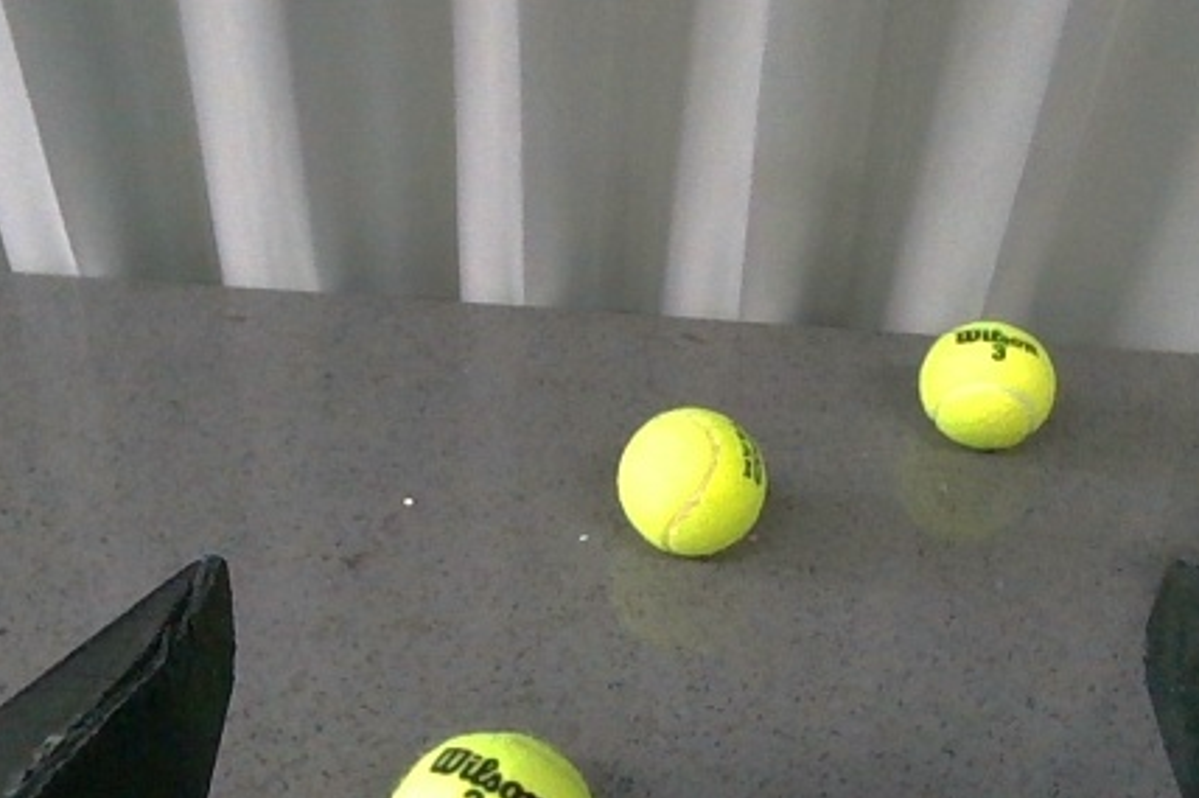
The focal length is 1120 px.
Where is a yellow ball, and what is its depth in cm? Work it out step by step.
Position in the image: (987, 385)
Endpoints: (920, 386), (1054, 386)
Apparent size = 1054 - 920 = 134 px
Actual size ≈ 6.8 cm
Depth = focal length × actual size / apparent size = 1120 × 6.8 / 134 = 56.8 cm
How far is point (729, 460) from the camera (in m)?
0.494
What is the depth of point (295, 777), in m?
0.402
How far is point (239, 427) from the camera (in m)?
0.589
